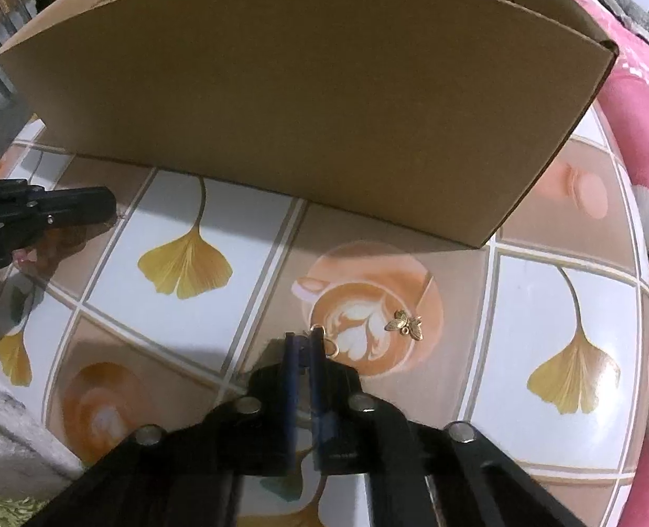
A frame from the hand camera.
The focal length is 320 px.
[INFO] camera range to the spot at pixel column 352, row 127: 10.1 centimeters
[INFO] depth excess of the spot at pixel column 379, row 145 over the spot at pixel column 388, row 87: 2.5 centimeters
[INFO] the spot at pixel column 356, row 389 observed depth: 9.1 centimeters
